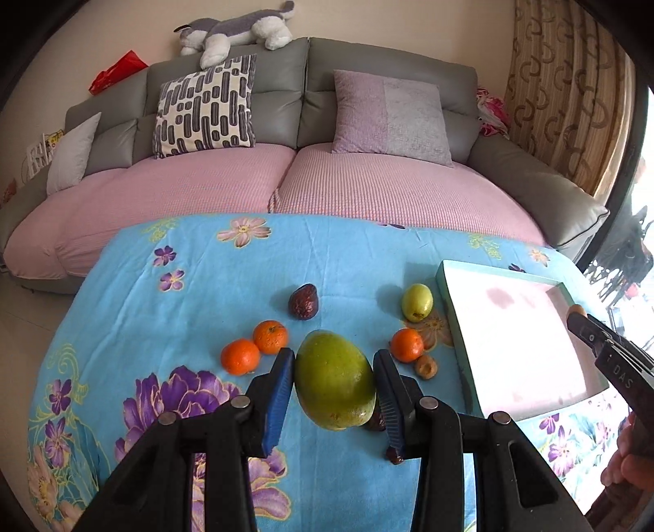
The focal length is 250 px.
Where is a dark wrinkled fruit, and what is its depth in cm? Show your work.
Position in the image: (303, 302)
Edge pixels: (303, 285), (303, 319)
Apparent size = 319 - 285 = 34 px
Physical size ≈ 3.9 cm
Distance = focal length * physical size / apparent size = 250 * 3.9 / 34 = 28.7 cm
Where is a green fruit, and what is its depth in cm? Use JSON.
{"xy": [334, 381], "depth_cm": 9.7}
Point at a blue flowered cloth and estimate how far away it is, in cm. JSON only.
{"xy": [173, 289], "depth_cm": 28.5}
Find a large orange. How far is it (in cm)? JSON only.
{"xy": [239, 357], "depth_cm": 21.3}
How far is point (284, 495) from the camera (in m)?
0.153
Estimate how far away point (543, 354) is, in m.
0.255
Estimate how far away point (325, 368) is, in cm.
10.1
